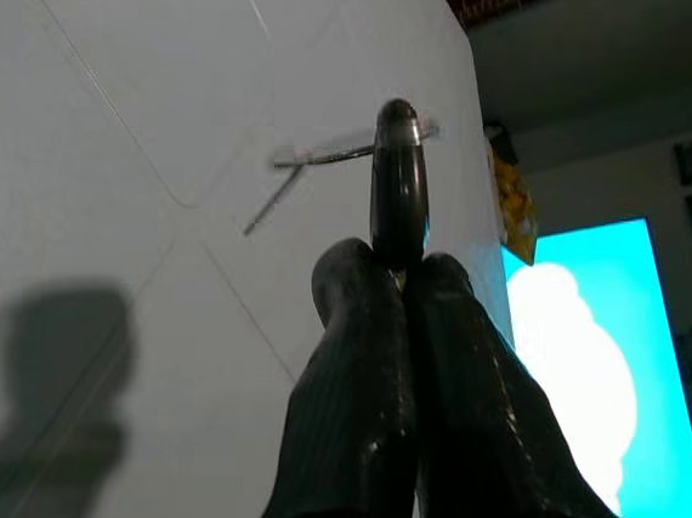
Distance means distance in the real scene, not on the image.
The direct distance between the spot at pixel x=166, y=507 and the spot at pixel x=464, y=346 works out to 0.121 m.
The camera is separated from the spot at pixel x=213, y=183 by 0.186 m.
The camera is separated from the spot at pixel x=236, y=368 by 0.180 m.
Comparing how far the spot at pixel x=40, y=228 and the spot at pixel x=464, y=346 are from the camera, the nearer is the spot at pixel x=464, y=346.
The z-distance from the camera to the spot at pixel x=165, y=5 is 0.178 m.
